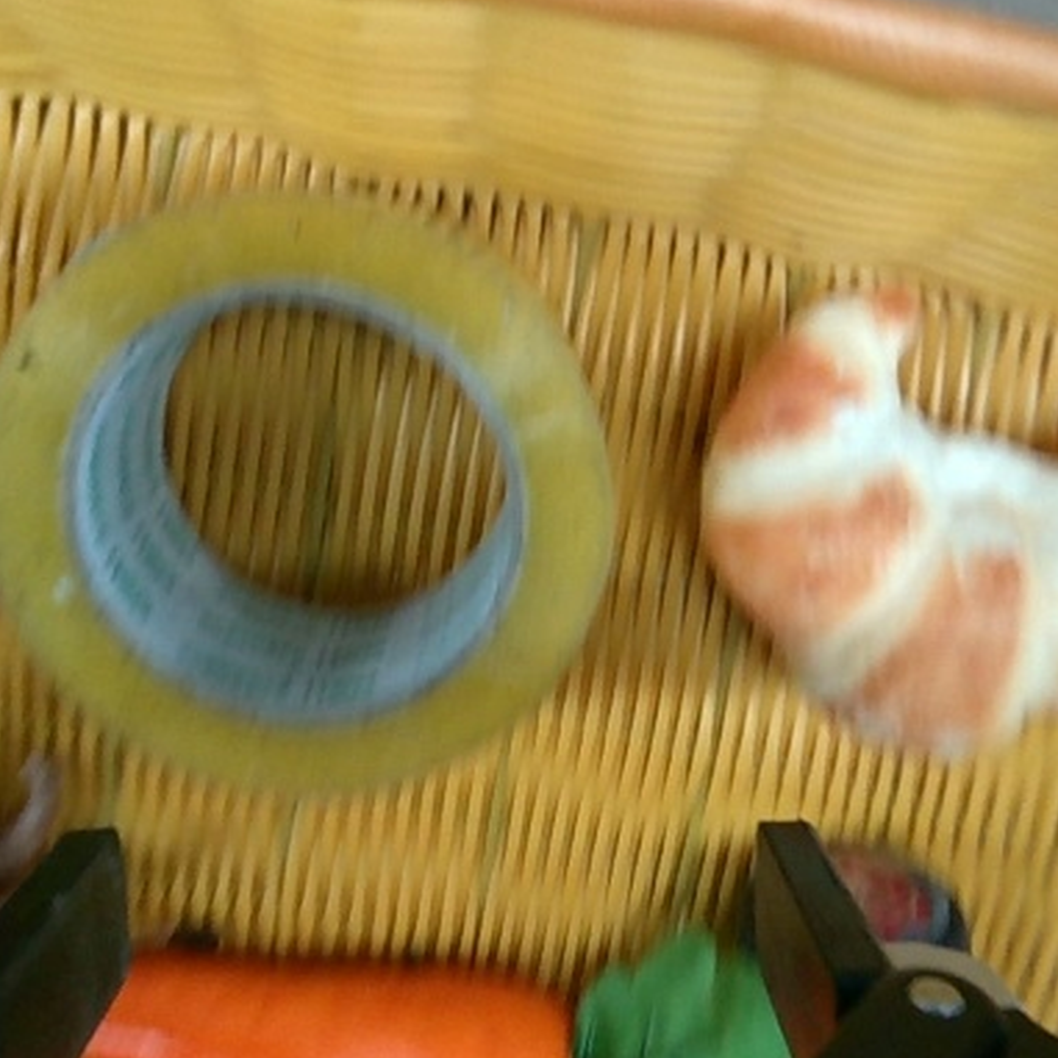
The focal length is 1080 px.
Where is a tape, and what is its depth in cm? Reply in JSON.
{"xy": [259, 687], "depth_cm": 20.5}
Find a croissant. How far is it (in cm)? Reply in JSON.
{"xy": [948, 584], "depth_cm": 19.1}
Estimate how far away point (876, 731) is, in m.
0.205
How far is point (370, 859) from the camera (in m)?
0.258
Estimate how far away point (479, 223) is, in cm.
22.1
